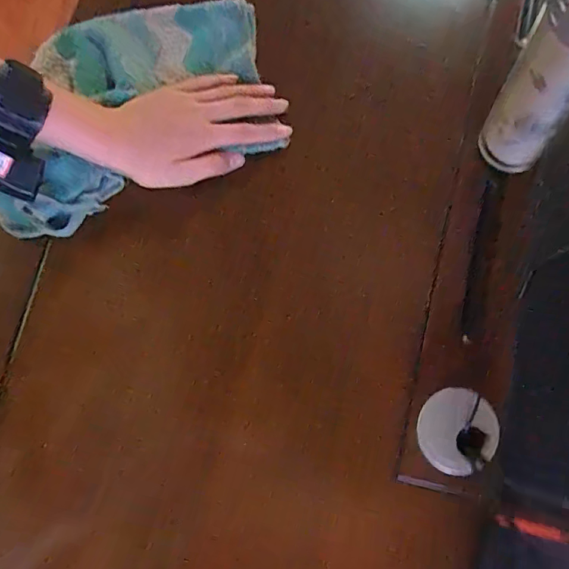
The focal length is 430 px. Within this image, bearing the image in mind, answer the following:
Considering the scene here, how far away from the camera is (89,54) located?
17.96 inches

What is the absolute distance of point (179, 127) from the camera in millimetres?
407

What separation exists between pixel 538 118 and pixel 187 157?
0.296 meters

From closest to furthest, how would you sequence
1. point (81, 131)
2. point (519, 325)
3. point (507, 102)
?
1. point (507, 102)
2. point (81, 131)
3. point (519, 325)

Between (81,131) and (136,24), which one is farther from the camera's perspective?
(136,24)

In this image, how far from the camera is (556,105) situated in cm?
32.5

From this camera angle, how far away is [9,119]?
0.366 metres

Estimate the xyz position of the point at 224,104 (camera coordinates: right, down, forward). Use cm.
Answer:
(-5.1, -16.0, 41.8)

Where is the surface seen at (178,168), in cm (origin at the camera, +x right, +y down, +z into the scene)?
(-9.1, -10.0, 40.8)

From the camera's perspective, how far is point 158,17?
473 mm

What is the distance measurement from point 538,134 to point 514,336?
0.209m

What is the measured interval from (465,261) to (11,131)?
0.419 m

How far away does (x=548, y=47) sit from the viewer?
0.298 metres

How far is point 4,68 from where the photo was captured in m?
0.363

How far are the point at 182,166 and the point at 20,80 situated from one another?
0.126 m

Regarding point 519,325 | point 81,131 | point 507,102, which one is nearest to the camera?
point 507,102

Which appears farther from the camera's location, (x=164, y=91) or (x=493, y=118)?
(x=164, y=91)

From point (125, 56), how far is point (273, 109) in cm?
14.9

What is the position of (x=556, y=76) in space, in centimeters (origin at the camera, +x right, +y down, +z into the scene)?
(19.5, -14.7, 30.4)

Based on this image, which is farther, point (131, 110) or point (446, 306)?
point (446, 306)

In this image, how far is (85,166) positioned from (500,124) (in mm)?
367

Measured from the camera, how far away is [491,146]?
39.3 centimetres

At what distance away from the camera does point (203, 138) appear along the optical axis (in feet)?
1.340
